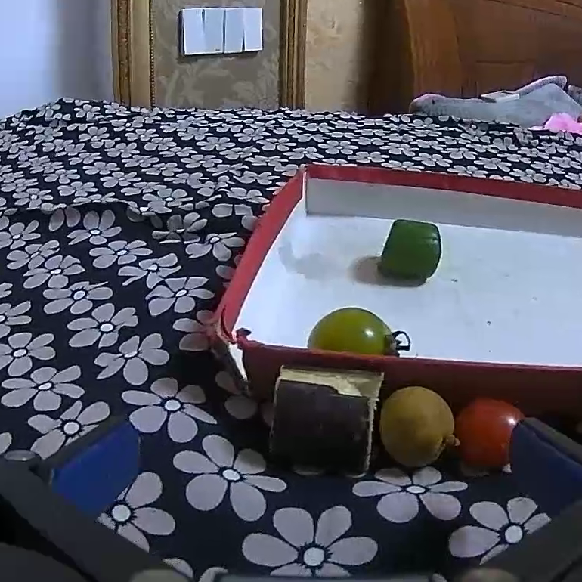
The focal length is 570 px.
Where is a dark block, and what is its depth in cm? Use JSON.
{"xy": [324, 420], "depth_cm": 17.9}
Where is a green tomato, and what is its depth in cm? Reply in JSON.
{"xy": [352, 331], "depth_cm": 21.4}
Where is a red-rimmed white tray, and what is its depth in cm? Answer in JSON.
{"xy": [555, 390], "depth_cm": 19.6}
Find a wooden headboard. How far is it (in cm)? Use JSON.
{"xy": [509, 31], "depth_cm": 142.5}
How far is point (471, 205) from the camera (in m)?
0.362
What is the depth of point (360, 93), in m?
1.293
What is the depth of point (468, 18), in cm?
130.8
